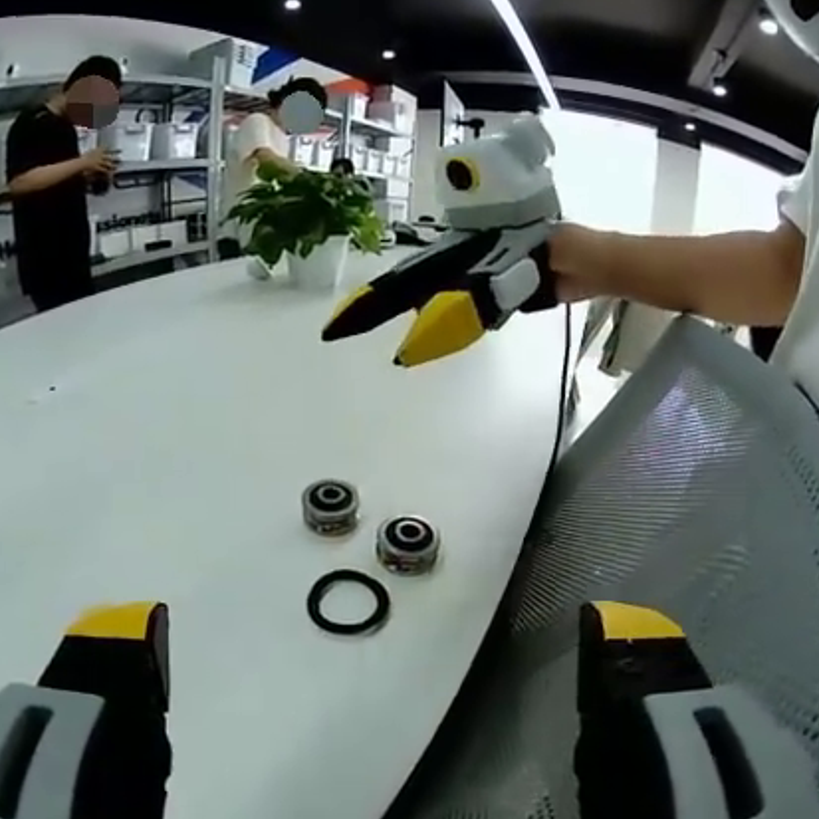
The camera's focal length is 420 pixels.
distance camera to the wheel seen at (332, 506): 28cm
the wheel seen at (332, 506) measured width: 4cm
